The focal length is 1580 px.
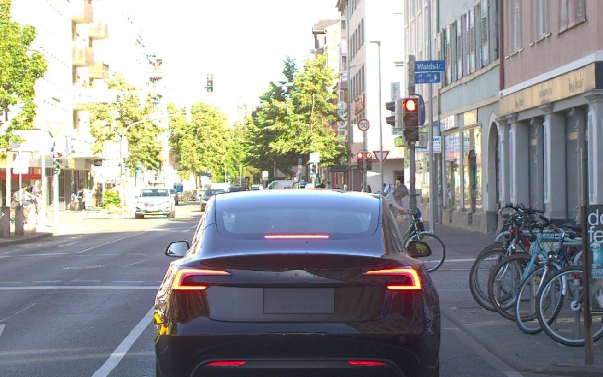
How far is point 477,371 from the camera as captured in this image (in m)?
12.6

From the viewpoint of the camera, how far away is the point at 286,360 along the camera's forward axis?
9.47m

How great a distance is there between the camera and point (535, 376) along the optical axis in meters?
12.3

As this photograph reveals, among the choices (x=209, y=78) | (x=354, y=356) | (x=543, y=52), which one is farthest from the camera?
(x=209, y=78)

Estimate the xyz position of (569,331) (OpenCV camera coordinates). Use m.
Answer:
(2.59, 1.37, 15.26)

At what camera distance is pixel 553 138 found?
39.1 metres

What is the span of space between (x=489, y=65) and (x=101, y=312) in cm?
3228

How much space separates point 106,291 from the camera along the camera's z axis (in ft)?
71.1

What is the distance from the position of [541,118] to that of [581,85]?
701cm

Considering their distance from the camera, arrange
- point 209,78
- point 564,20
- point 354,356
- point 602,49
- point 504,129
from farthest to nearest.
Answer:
point 209,78
point 504,129
point 564,20
point 602,49
point 354,356

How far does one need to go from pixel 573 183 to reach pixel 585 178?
287mm

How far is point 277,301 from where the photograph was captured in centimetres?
955

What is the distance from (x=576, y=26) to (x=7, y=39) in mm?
20407

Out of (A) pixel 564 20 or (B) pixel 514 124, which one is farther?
(B) pixel 514 124

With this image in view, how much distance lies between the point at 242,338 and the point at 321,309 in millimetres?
506

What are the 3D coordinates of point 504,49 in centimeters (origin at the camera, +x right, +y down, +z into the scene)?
(591, -403, 4612)

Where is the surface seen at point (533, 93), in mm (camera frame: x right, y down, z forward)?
(5925, -2408, 40377)

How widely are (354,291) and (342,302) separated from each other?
4.7 inches

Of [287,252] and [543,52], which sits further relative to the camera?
[543,52]

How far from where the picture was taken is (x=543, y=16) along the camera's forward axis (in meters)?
39.2

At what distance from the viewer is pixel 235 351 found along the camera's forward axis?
950 centimetres

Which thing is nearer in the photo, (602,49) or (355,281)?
(355,281)

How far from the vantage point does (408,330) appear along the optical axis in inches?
376
